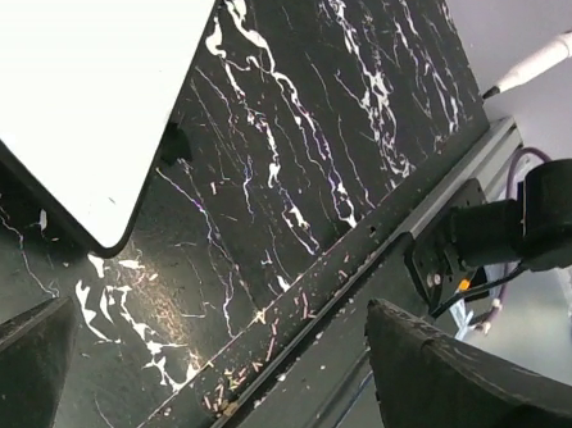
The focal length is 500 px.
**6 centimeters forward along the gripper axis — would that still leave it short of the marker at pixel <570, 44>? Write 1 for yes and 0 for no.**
1

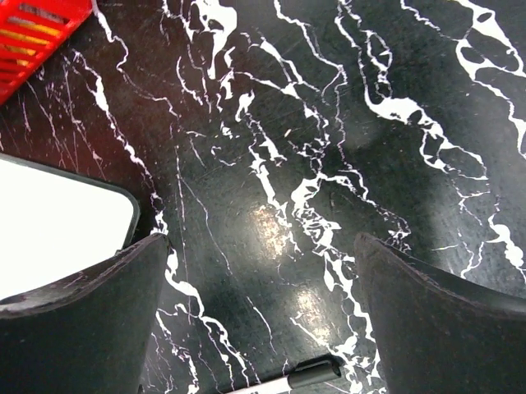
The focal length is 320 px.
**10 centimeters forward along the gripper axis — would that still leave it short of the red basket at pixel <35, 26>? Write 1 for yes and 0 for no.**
1

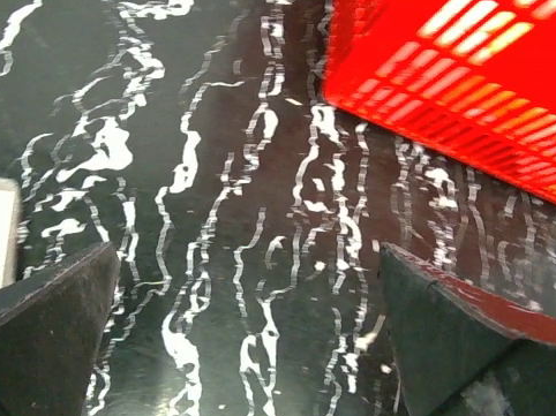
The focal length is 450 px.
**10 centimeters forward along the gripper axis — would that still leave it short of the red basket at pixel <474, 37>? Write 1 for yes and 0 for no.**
1

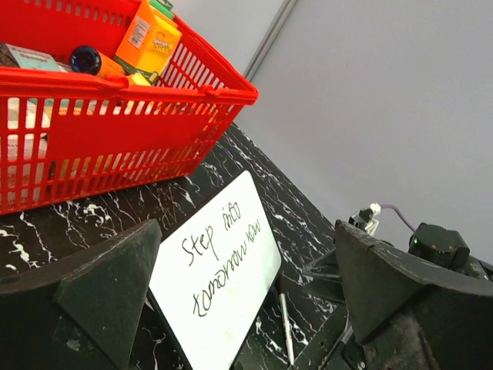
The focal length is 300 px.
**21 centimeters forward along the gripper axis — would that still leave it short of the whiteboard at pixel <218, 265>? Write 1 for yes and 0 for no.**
0

